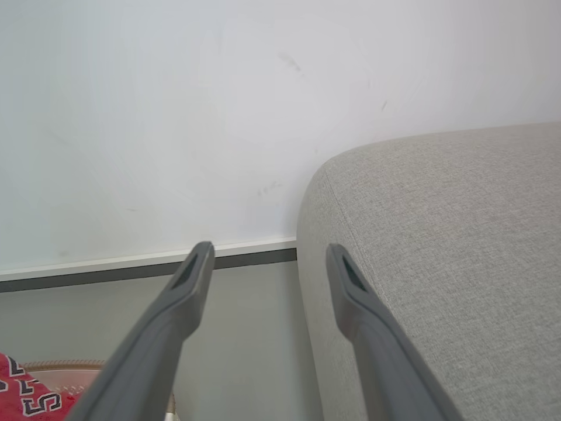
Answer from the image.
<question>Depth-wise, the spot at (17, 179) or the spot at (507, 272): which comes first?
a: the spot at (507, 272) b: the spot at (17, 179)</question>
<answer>a</answer>
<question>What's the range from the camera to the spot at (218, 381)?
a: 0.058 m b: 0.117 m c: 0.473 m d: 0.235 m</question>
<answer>c</answer>
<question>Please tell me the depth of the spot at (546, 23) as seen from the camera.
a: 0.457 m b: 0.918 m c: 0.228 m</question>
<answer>a</answer>
